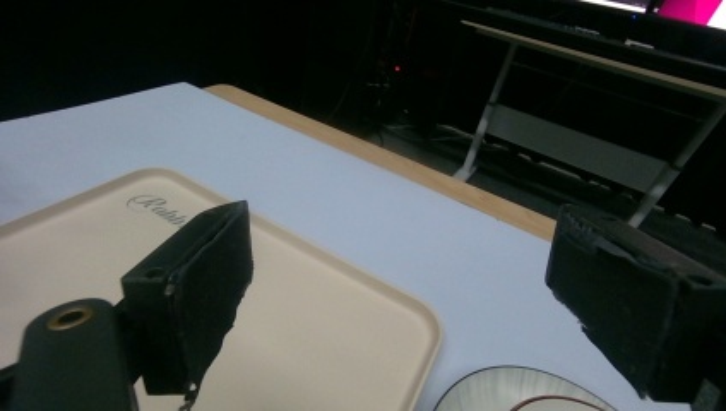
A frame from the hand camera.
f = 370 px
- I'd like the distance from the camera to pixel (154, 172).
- Roughly 43.1 cm from the viewpoint.
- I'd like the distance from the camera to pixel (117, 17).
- Roughly 97.8 cm from the viewpoint.
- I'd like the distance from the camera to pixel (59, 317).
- Roughly 6.0 cm from the viewpoint.
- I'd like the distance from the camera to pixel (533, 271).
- Roughly 42.6 cm from the viewpoint.
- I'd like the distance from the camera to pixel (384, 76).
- Roughly 206.5 cm from the viewpoint.
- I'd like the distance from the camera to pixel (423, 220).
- Roughly 46.9 cm from the viewpoint.
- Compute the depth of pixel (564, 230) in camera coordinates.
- 8.4 cm.
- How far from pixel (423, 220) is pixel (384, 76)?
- That's roughly 175.7 cm.
